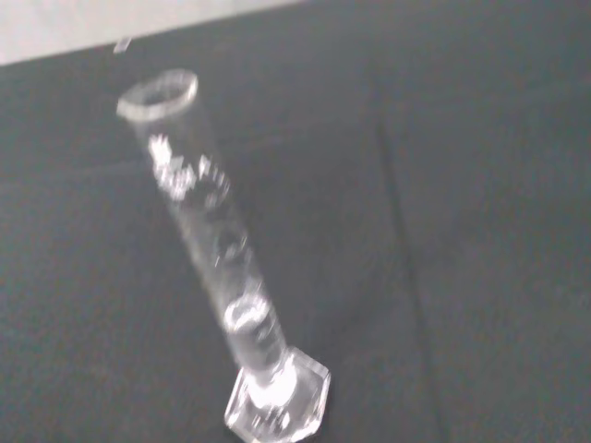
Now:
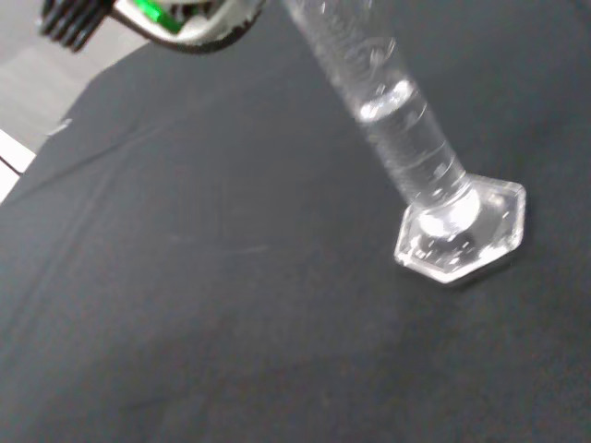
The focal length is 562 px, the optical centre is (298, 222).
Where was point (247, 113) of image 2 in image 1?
[101, 207]
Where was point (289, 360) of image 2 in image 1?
out of view
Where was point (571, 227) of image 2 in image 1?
[356, 420]
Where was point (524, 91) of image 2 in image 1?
[342, 280]
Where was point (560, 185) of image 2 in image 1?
[354, 379]
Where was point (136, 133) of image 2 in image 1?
out of view
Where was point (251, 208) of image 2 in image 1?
[94, 322]
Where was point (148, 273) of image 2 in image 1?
out of view
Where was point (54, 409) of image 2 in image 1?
out of view
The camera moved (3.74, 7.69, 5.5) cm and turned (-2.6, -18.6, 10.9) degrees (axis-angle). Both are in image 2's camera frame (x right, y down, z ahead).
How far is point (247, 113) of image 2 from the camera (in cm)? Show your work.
In image 1: (101, 207)
Lens distortion: small
Without the rotation = (101, 207) rotated by (2.6, 18.6, -10.9) degrees = (288, 202)
Parallax in y = 202 − 113 = 89 px
Pixels from centre = 202 − 222 = -20 px
Depth = (focal length × move down − pixels from centre × move ahead) ÷ parallax = (562 × 7.69 − (-20) × 5.5) ÷ 89 = (4321.78 − (-110)) ÷ 89 = 4431.78 ÷ 89 = 49.8 cm
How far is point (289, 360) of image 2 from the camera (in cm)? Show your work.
In image 1: out of view, so can't triangulate
Estimated depth ≈ 26.9 cm
